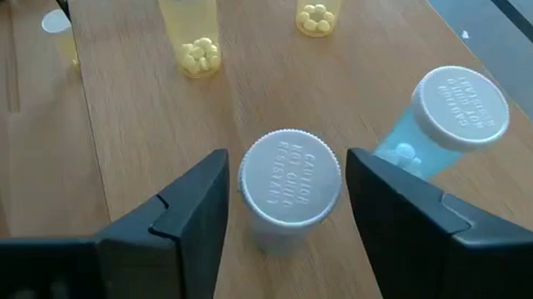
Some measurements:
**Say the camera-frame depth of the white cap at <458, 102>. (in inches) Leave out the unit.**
4.0

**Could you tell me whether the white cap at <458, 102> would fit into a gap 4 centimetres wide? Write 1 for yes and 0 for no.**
1

